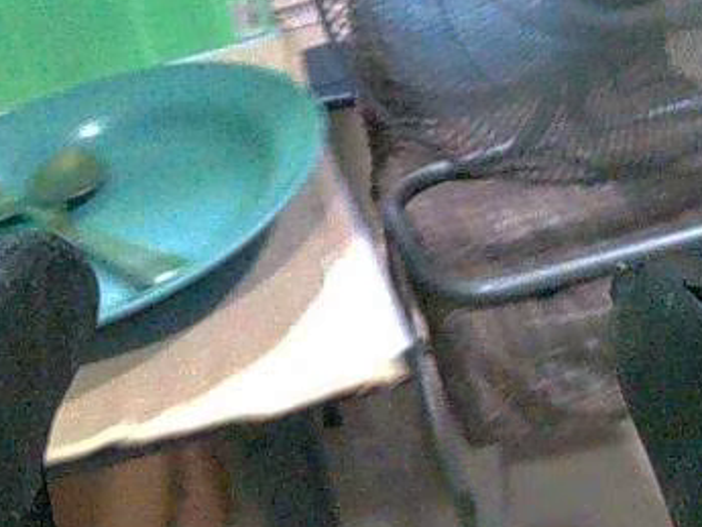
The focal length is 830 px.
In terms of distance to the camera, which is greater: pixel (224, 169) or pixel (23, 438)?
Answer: pixel (224, 169)
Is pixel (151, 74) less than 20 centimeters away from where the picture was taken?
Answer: nope
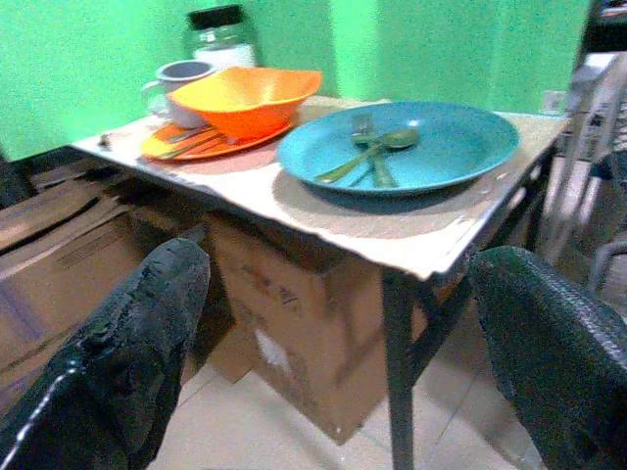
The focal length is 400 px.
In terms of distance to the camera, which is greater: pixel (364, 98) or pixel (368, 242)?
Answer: pixel (364, 98)
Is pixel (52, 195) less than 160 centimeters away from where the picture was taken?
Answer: yep
